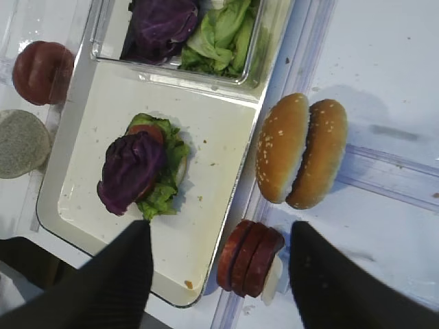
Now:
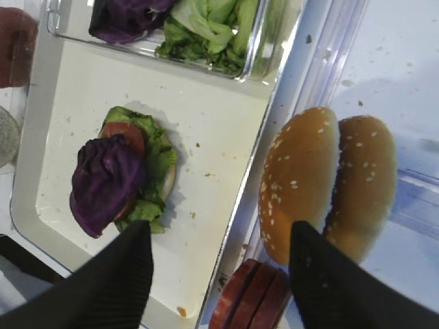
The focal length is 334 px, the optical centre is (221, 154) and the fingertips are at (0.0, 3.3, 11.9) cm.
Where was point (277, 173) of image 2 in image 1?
[269, 130]
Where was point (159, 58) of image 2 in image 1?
[176, 76]
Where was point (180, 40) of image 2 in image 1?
[193, 61]
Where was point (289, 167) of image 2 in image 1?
[277, 123]
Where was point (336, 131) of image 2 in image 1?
[307, 102]
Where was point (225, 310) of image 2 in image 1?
[231, 250]
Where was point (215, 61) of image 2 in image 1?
[219, 75]
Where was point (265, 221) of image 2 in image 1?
[261, 165]
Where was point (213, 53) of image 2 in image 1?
[218, 70]
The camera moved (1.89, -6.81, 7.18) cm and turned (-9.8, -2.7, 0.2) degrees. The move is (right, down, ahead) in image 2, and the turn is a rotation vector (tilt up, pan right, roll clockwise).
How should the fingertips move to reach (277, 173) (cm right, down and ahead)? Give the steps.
Match in image 1: (269, 130)
Lens distortion: small
With the camera's turn undone = (269, 130) rotated by (9.8, 2.7, -0.2) degrees = (287, 71)
Disparity in y = 71 - 173 = -102 px
Pixels from centre = 71 - 154 = -83 px
Depth = (focal length · move down - pixels from centre · move ahead) / disparity = (334 · (-6.81) - (-83) · 7.18) / (-102) = (-2274.54 - (-595.94)) / (-102) = -1678.6 / (-102) = 16.5 cm
Right of the camera = (x - centre x) · depth / focal length = (277 - 221) · 16.5 / 334 = 2.8 cm
Down from the camera = (y - centre y) · depth / focal length = (173 - 154) · 16.5 / 334 = 0.9 cm
Offset = (right, down, depth) - fingertips = (2.8, 0.9, 16.5) - (0.0, 3.3, 11.9) = (2.8, -2.4, 4.6) cm
Would the fingertips close on that exact spot? no
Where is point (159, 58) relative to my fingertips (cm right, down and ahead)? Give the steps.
Match in image 1: (176, 76)
Lens distortion: small
With the camera's turn undone = (176, 76) rotated by (9.8, 2.7, -0.2) degrees = (189, 13)
Disparity in y = 13 - 58 = -45 px
Pixels from centre = 13 - 154 = -141 px
Depth = (focal length · move down - pixels from centre · move ahead) / disparity = (334 · (-6.81) - (-141) · 7.18) / (-45) = (-2274.54 - (-1012.38)) / (-45) = -1262.16 / (-45) = 28.0 cm
Right of the camera = (x - centre x) · depth / focal length = (159 - 221) · 28.0 / 334 = -5.2 cm
Down from the camera = (y - centre y) · depth / focal length = (58 - 154) · 28.0 / 334 = -8.0 cm
Offset = (right, down, depth) - fingertips = (-5.2, -8.0, 28.0) - (0.0, 3.3, 11.9) = (-5.2, -11.3, 16.1) cm
Would the fingertips close on that exact spot? no
